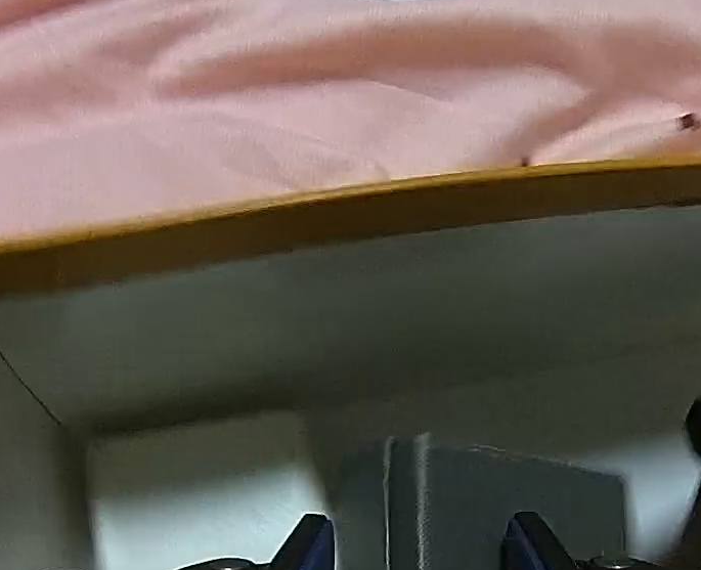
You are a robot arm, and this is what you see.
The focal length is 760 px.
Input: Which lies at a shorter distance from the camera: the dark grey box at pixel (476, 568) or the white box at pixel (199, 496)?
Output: The dark grey box
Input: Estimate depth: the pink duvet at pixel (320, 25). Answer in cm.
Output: ~29.9 cm
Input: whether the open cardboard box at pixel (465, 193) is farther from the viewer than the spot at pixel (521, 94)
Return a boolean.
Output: False
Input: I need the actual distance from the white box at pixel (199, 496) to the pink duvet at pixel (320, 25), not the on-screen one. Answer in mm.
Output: ~195 mm
